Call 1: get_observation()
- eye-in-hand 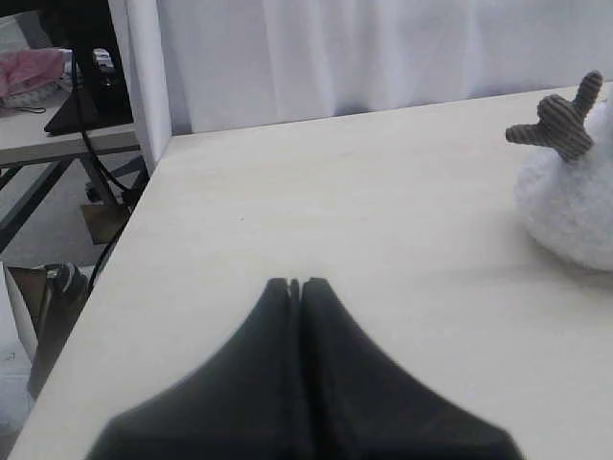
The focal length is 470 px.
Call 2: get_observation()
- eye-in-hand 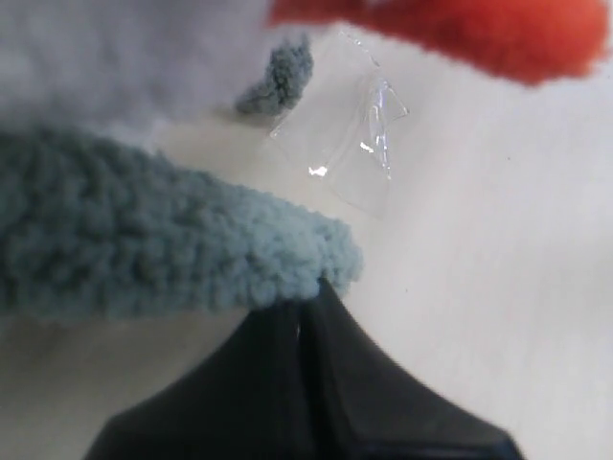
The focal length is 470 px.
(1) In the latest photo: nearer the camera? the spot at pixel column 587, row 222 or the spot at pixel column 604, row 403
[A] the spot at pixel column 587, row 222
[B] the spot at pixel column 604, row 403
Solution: [B]
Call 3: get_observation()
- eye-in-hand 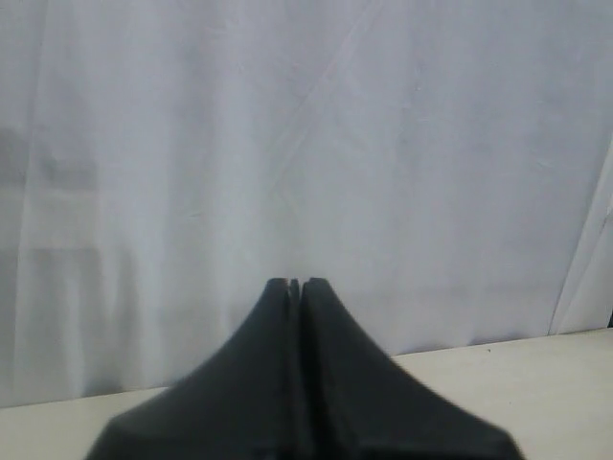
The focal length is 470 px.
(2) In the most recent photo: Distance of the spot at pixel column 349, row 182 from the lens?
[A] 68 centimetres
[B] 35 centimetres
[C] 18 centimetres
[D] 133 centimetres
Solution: [A]
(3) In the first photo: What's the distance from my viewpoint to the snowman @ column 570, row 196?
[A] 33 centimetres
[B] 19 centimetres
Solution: [A]
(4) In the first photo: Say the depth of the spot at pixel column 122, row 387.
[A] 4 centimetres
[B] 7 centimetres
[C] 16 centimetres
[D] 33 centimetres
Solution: [D]
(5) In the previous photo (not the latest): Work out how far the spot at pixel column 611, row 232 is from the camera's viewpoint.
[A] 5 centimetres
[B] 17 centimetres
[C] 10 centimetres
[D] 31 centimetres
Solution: [D]
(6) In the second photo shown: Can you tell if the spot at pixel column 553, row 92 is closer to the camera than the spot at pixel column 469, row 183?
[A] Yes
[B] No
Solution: [B]
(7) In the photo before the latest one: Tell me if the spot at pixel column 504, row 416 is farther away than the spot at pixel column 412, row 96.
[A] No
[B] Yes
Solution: [A]
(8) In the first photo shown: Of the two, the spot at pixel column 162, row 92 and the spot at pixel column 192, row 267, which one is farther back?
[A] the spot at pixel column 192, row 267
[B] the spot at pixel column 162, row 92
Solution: [B]
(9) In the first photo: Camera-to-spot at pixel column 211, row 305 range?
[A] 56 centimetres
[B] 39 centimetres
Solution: [B]
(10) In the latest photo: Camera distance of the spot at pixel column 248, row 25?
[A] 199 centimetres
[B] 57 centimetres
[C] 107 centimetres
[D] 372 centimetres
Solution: [B]
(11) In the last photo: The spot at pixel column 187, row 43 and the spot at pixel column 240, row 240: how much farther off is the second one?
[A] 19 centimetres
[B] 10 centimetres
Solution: [B]
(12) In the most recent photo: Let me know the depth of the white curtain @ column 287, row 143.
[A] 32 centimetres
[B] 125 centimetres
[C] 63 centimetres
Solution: [C]
